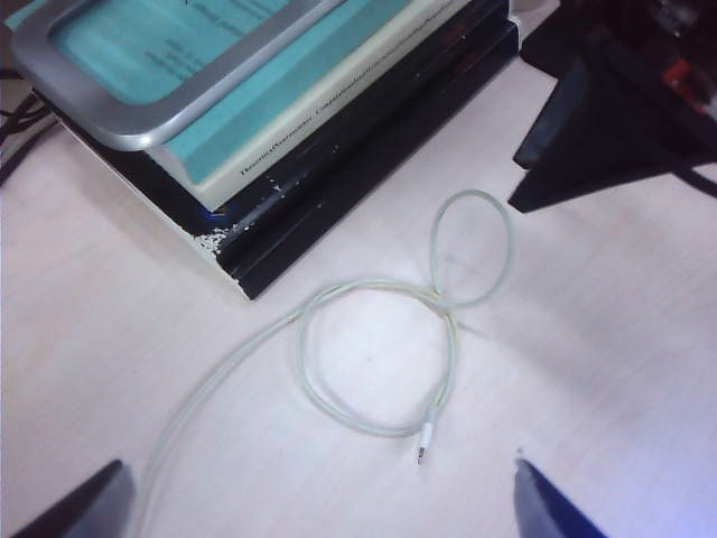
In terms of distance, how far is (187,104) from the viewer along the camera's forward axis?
0.894ft

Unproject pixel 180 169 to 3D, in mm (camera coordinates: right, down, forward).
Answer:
(-103, -55, 280)

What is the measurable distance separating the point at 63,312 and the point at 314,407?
0.183 meters

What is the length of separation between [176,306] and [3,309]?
0.390 feet

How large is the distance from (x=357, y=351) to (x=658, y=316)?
182 mm

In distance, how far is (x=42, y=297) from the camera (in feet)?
1.131

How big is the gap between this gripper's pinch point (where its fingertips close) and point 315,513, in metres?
0.202

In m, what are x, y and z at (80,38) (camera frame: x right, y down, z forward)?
(-0.174, -0.140, 0.308)

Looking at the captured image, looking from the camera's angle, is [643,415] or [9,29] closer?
[643,415]

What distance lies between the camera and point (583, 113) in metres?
0.194

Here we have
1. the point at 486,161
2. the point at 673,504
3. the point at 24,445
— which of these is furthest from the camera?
the point at 486,161

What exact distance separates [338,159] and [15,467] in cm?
26.7

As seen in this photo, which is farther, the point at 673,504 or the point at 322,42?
the point at 322,42

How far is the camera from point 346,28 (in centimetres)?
31.2

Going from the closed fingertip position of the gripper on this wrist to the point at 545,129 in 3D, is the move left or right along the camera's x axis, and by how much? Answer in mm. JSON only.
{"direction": "right", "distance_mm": 94}

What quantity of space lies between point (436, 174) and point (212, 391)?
0.210 metres

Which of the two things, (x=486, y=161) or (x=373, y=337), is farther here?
(x=486, y=161)

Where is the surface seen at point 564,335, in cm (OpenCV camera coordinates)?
(11.8, 3.9, 30.7)

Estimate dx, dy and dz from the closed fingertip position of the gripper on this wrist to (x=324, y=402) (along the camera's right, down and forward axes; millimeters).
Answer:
(-16, 40, 202)

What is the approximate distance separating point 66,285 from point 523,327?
30.3cm

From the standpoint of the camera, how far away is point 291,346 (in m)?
0.316

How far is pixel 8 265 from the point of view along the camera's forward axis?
35.8 centimetres

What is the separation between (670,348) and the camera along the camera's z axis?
11.77 inches

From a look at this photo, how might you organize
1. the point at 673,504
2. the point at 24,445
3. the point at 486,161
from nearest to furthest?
1. the point at 673,504
2. the point at 24,445
3. the point at 486,161

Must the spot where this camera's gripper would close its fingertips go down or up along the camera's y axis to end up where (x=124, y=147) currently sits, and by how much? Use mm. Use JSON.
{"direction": "up", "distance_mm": 103}

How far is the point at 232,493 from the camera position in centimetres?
28.1

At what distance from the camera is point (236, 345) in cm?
31.9
